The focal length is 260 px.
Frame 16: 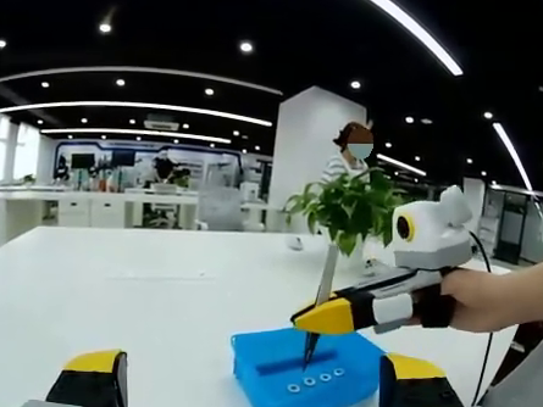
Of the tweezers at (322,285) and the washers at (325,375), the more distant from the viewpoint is the washers.
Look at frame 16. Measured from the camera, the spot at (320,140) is 3.238 meters away.
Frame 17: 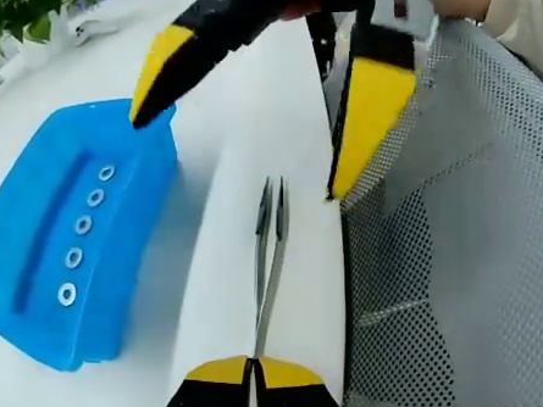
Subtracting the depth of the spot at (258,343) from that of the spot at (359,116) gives -0.053 meters.
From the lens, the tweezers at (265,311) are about 0.135 meters away.
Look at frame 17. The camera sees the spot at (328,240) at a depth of 0.164 meters.
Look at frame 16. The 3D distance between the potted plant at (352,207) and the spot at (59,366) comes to 0.721 meters.
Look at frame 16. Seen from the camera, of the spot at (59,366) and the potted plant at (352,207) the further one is the potted plant at (352,207).
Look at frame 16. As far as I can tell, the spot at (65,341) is 0.229 meters from the camera.
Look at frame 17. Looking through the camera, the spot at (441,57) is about 0.165 meters away.
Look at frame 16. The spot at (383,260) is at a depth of 0.996 meters.
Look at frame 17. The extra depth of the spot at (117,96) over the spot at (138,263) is 0.106 meters.
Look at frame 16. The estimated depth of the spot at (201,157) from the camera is 5.045 meters.
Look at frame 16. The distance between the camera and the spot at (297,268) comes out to 0.753 meters.
